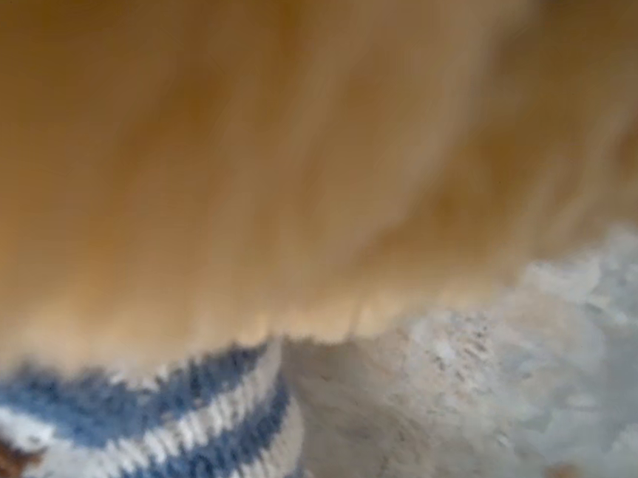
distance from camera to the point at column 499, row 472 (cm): 11
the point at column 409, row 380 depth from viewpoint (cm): 12
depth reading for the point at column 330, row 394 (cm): 12
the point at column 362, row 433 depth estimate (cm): 11
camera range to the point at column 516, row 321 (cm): 12
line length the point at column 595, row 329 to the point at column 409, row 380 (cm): 4
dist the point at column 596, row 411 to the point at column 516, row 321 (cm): 2
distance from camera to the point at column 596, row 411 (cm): 11
